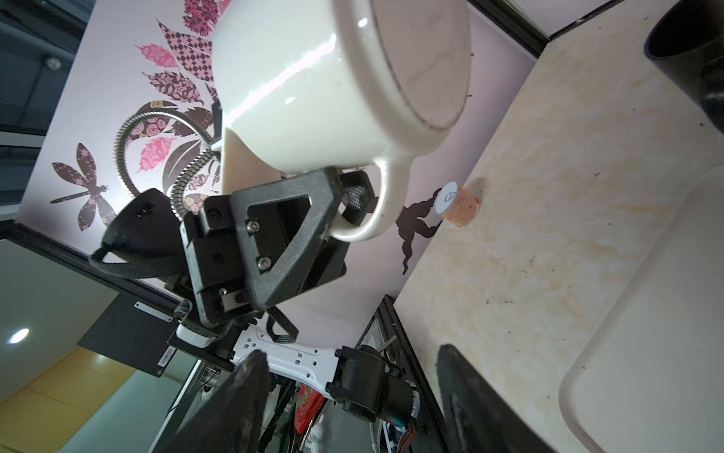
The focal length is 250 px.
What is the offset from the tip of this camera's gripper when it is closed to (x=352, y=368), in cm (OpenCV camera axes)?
(0.2, 17.0, 29.5)

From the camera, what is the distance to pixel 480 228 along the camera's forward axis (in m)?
0.498

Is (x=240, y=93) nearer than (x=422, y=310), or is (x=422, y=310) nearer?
(x=240, y=93)

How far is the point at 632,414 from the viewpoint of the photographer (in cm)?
21.0

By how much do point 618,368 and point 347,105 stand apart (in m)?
0.330

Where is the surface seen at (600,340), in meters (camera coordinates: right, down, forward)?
(0.247, 0.116, 0.250)

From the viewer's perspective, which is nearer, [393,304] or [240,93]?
[240,93]

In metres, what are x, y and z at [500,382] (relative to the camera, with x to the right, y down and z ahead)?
(0.190, 0.200, 0.321)

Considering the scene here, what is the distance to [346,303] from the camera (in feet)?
2.427

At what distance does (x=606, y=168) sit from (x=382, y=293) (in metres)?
0.551

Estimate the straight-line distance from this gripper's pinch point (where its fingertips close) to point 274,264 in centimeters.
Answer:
7.1

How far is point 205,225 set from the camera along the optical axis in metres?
0.148

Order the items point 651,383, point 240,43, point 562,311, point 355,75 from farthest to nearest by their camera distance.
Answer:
1. point 562,311
2. point 651,383
3. point 240,43
4. point 355,75

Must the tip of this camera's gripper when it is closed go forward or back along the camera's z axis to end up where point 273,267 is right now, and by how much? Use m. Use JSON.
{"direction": "forward", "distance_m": 0.042}

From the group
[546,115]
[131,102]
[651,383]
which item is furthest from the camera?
[131,102]

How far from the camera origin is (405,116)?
7.9 cm

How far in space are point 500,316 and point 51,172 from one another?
101.0cm

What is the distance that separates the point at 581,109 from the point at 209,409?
0.575 m

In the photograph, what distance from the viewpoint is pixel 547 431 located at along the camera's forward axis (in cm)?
25.6

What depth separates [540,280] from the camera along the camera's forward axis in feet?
1.107

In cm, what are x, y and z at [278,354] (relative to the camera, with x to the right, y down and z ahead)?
(-12.6, 22.6, 43.8)

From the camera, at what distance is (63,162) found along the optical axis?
0.616 metres

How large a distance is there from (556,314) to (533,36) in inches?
25.46

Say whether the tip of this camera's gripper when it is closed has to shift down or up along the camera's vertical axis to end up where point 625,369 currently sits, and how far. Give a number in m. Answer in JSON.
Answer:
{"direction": "down", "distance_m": 0.078}

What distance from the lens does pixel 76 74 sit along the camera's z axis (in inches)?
23.11

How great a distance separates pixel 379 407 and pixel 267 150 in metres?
0.422
